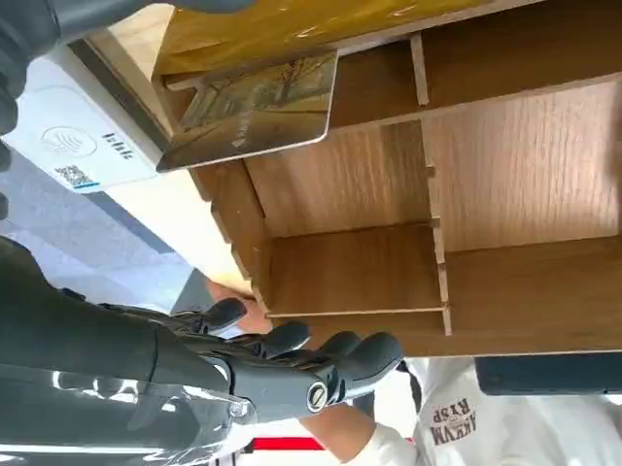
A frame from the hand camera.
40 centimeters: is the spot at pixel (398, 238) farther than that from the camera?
no

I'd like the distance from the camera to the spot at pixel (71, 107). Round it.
23 centimeters

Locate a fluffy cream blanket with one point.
not found

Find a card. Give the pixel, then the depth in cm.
(253, 109), 14 centimeters

